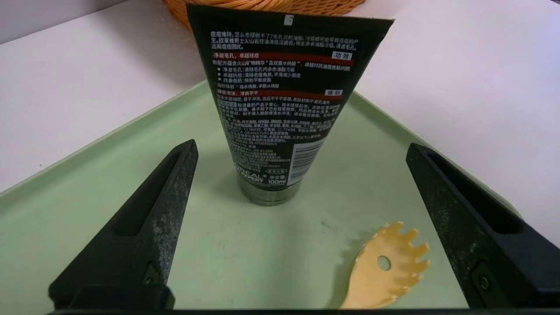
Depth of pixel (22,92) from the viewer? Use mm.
239 mm

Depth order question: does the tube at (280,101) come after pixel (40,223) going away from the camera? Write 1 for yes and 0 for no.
0

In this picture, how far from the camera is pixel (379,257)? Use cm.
17.8 cm

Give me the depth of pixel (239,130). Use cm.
14.0 cm

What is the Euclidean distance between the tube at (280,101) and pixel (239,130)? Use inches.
1.0 in

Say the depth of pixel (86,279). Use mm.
62 mm

